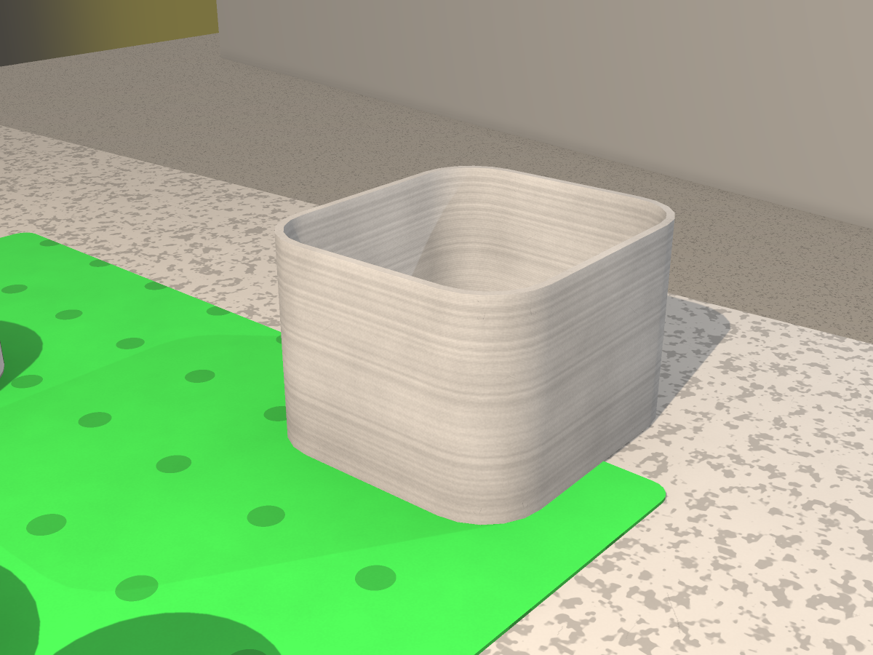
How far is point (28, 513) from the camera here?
36.8 centimetres

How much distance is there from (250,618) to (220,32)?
5378 millimetres

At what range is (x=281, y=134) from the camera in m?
3.913

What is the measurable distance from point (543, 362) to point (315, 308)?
84 millimetres

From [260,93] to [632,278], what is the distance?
4.410 meters

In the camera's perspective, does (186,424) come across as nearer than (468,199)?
Yes

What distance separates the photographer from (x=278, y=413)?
1.426ft

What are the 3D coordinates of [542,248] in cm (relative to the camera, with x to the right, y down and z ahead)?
(4.6, -3.4, 45.9)

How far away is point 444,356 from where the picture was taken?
1.118 feet

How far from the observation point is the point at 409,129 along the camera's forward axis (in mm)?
3978

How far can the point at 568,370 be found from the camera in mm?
360

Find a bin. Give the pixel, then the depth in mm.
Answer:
[473,361], 337 mm

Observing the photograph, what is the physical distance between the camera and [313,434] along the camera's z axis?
0.397m

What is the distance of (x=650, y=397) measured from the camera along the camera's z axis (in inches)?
16.47

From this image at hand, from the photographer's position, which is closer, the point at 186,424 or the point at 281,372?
the point at 186,424

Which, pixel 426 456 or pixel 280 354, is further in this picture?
pixel 280 354

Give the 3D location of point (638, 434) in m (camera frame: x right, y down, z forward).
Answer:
(0.080, 0.043, 0.421)

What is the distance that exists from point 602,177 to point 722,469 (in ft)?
10.031
